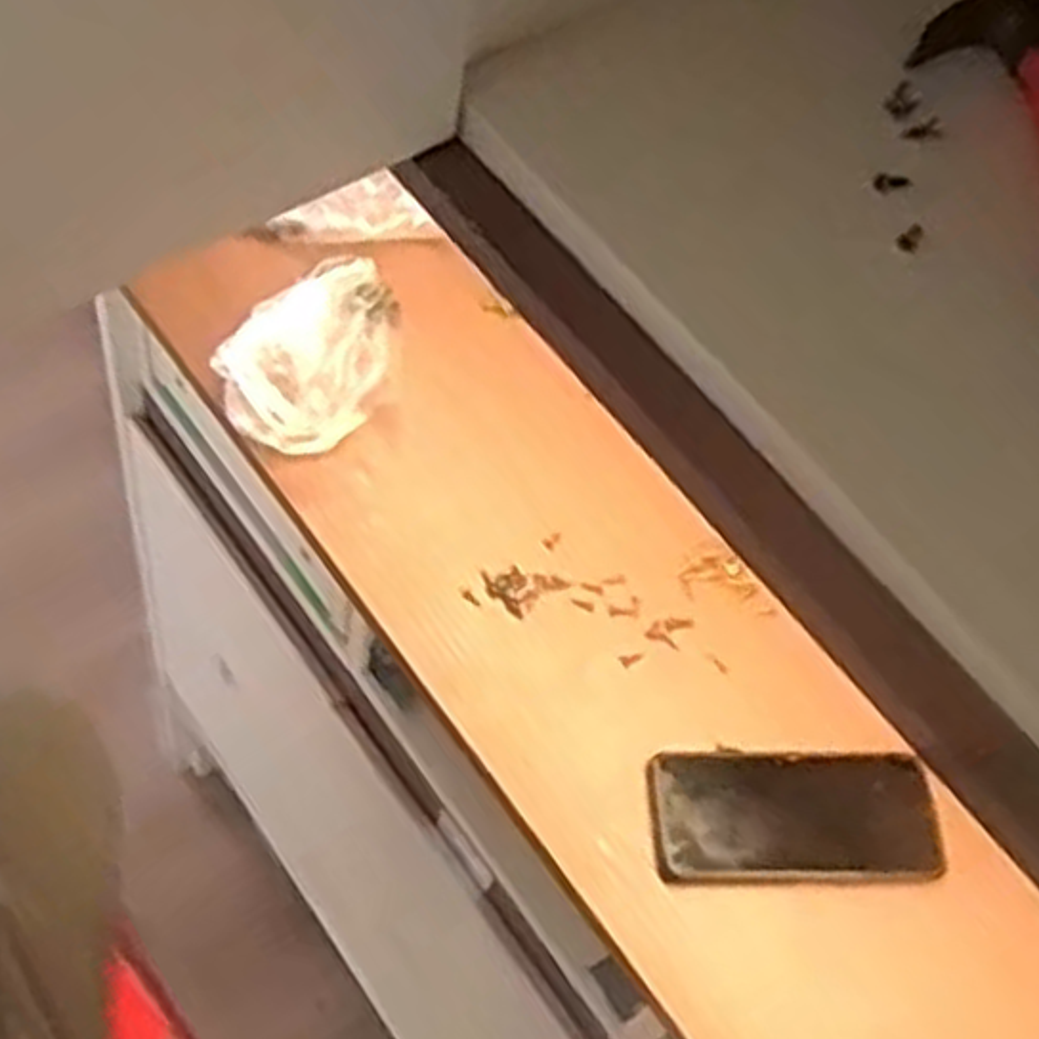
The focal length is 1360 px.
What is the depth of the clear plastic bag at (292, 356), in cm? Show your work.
Opposite edges: (226, 416), (396, 303)
Actual size parallel to the image plane ≈ 14.2 cm
Size in the image = √((396 - 226)² + (416 - 303)²) = 204 px
Depth = focal length · actual size / size in the image = 1360 · 14.2 / 204 = 94.7 cm
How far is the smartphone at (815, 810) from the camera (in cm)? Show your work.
Opposite edges: (650, 817), (937, 817)
Actual size parallel to the image plane ≈ 16.8 cm
Size in the image = 937 - 650 = 287 px
Depth = focal length · actual size / size in the image = 1360 · 16.8 / 287 = 79.6 cm
